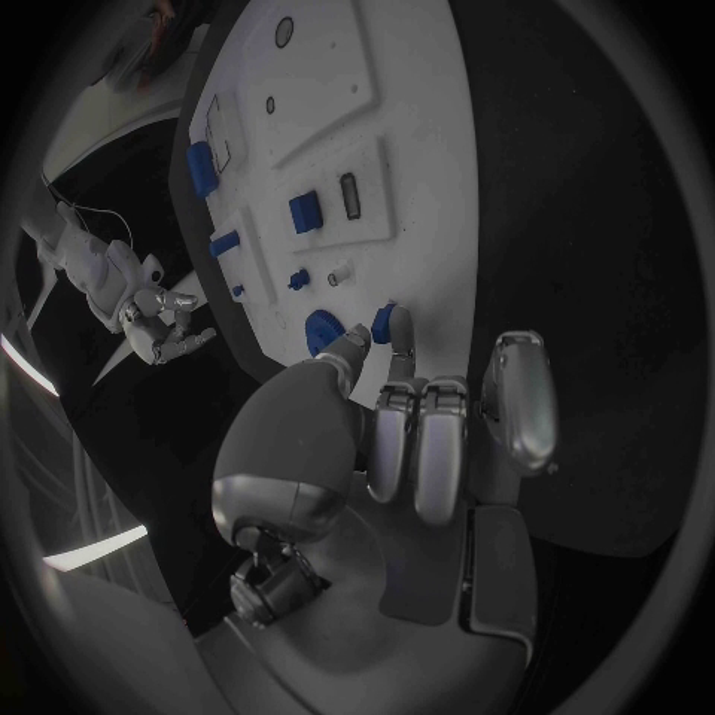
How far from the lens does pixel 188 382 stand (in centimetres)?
94.9

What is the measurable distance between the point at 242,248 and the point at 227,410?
1165 millimetres

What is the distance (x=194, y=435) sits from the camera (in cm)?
93.4

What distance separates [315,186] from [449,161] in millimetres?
89

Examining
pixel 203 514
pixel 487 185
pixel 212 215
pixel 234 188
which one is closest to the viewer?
pixel 487 185

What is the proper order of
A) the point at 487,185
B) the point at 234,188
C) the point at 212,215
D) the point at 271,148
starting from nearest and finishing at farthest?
the point at 487,185
the point at 271,148
the point at 234,188
the point at 212,215

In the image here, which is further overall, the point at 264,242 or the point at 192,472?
the point at 192,472

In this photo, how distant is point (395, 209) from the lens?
10.6 centimetres

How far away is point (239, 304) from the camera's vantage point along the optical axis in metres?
0.362

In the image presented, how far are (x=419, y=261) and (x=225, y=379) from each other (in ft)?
4.436

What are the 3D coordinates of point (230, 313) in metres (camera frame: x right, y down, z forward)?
(-0.315, -0.091, 0.428)

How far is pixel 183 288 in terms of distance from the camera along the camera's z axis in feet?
3.358

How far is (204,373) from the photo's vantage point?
1035mm

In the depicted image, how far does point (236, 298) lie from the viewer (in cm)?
30.5

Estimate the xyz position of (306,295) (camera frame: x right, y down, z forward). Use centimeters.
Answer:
(-5.7, -5.5, 20.5)

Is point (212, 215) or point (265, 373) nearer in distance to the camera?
point (212, 215)

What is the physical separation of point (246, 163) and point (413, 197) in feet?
0.599

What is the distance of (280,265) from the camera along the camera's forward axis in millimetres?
205

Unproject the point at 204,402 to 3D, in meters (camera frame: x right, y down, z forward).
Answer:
(-0.942, 0.208, 1.008)

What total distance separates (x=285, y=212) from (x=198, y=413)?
50.15 inches

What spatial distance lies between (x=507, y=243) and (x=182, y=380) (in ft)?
4.621

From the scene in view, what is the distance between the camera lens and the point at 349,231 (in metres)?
0.125

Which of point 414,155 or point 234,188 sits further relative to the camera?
point 234,188
